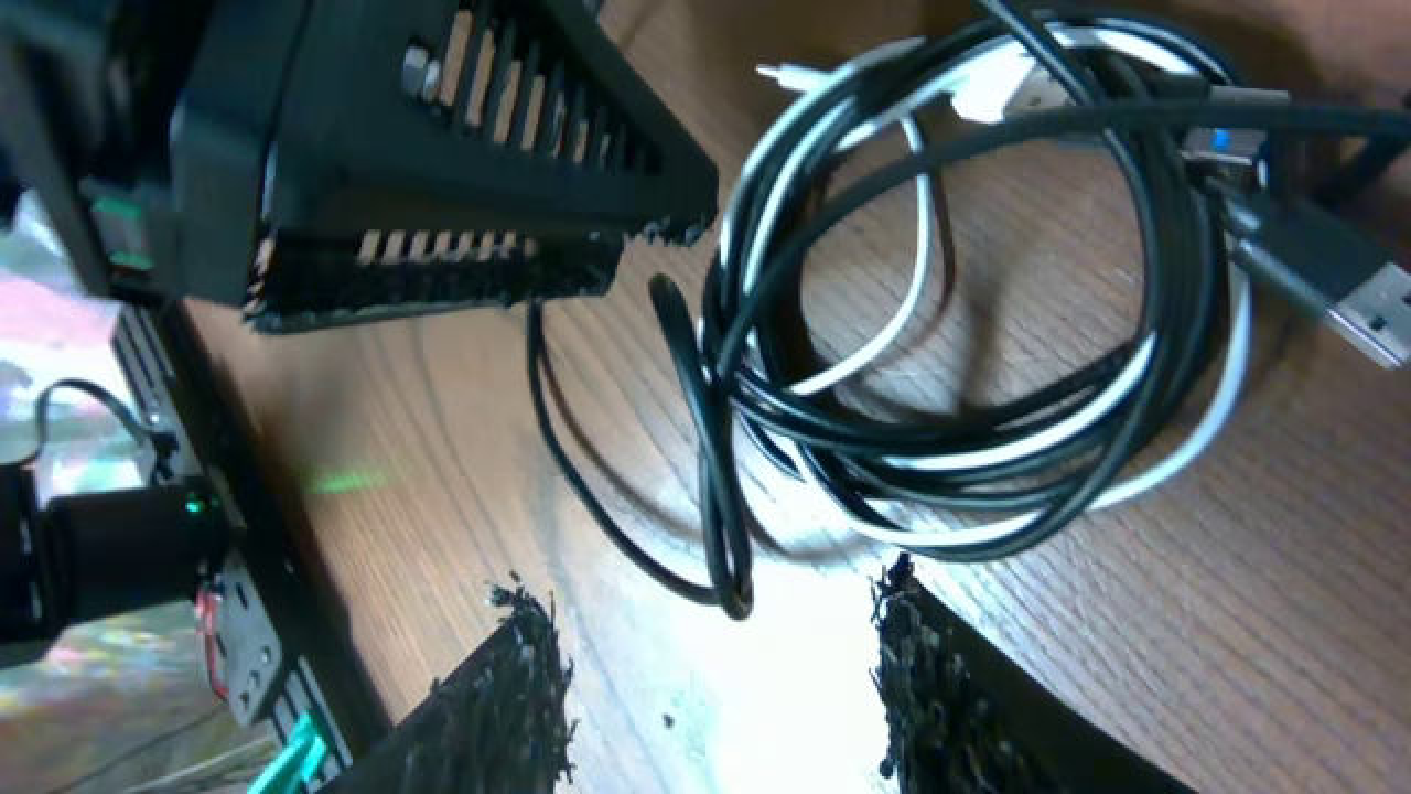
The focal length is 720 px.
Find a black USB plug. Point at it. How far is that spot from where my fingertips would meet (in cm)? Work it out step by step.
Where the fingertips would meet: at (697, 656), depth ≈ 9.5 cm
Black USB plug: at (1301, 250), depth ≈ 12.1 cm
Forward = object depth - fingertip depth = 12.1 - 9.5 = 2.6 cm
Right of the fingertips ≈ 10.3 cm
Down from the fingertips ≈ -5.9 cm
Total distance = √(forward² + right² + down²) = √(2.6² + 10.3² + (-5.9)²) = 12.2 cm
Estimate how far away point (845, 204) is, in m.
0.177
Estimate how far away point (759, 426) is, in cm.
18.8
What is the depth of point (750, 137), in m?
0.211
